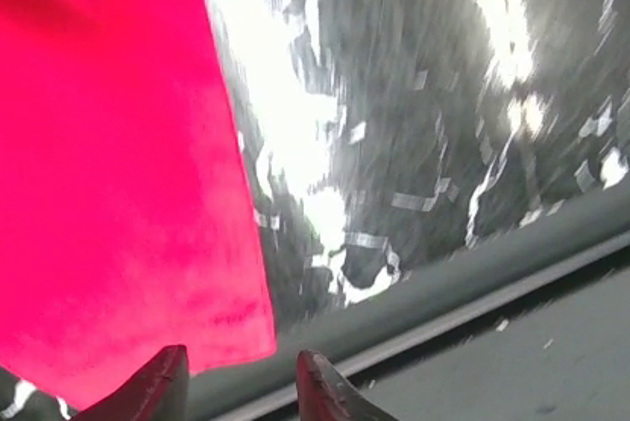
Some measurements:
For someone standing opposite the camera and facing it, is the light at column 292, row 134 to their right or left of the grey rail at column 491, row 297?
right

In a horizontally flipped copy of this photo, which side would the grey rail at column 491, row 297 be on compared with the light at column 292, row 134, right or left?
left

